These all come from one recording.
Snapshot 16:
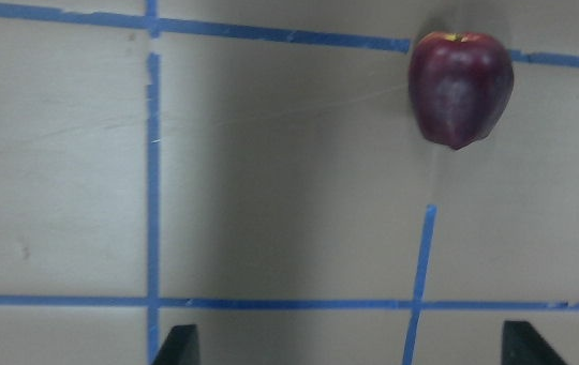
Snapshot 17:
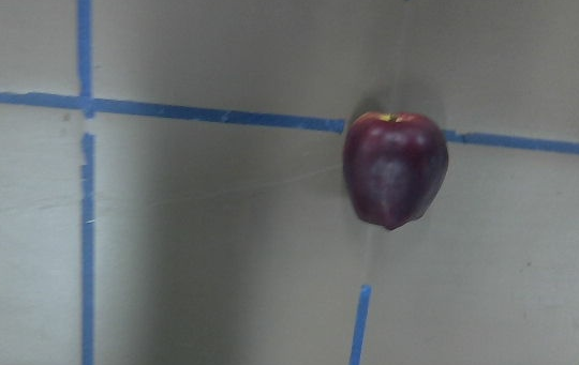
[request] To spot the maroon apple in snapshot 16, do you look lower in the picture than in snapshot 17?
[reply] No.
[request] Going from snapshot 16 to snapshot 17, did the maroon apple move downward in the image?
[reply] Yes.
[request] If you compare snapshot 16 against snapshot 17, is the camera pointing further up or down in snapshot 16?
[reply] Down.
